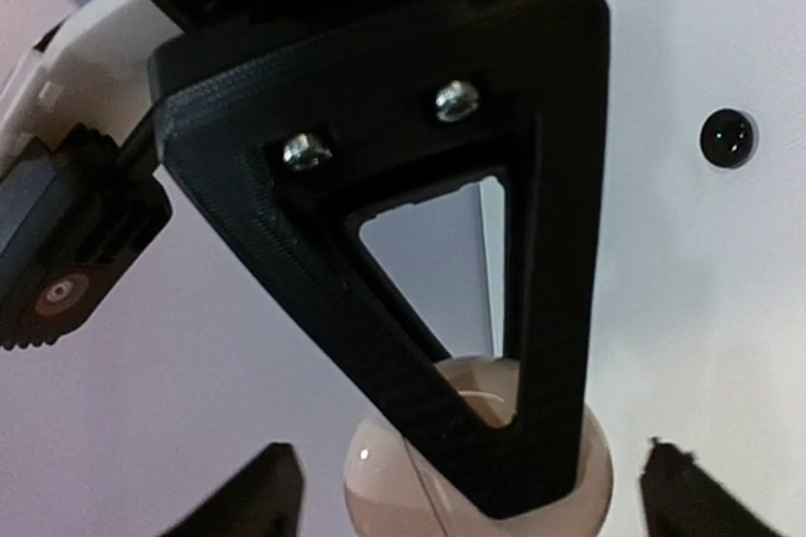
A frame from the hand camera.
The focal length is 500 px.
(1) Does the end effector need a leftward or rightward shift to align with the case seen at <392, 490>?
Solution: The answer is left.
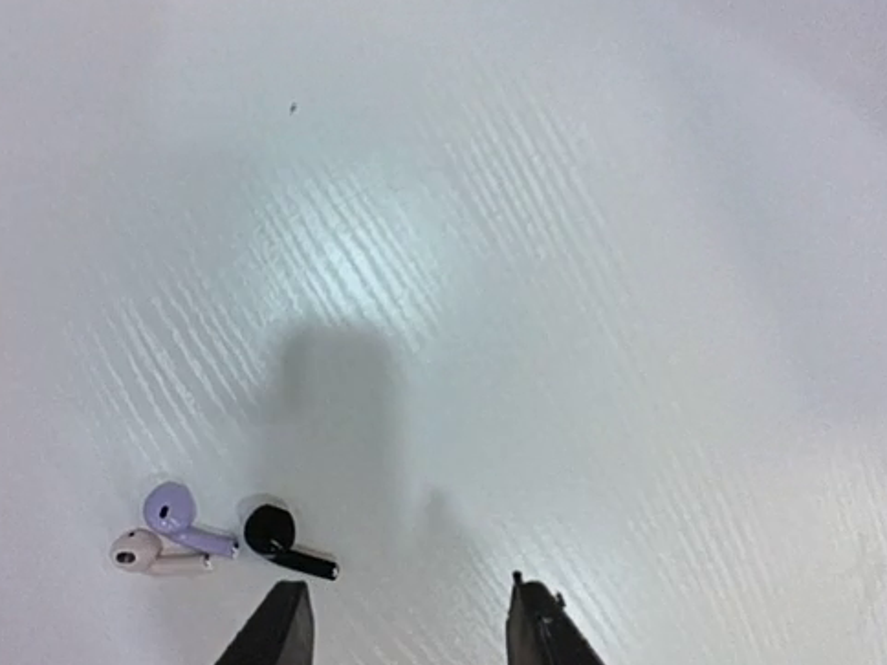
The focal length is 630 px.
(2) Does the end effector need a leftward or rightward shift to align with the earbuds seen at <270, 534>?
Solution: The answer is left.
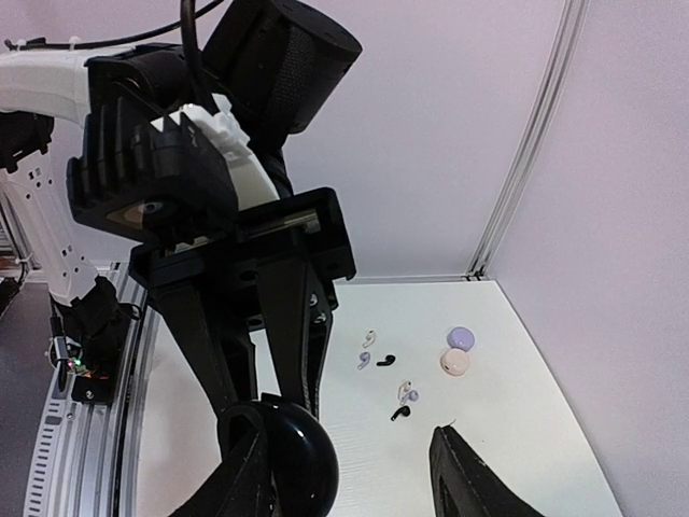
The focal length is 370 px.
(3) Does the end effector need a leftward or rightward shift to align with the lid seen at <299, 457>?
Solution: The answer is left.
